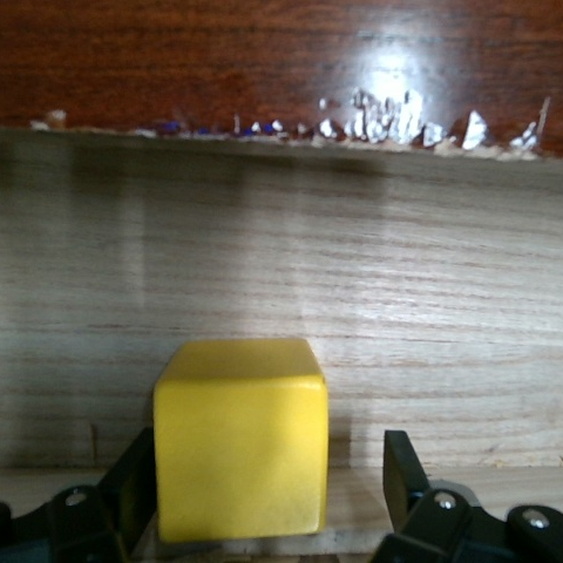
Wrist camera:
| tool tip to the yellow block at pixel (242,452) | 4cm |
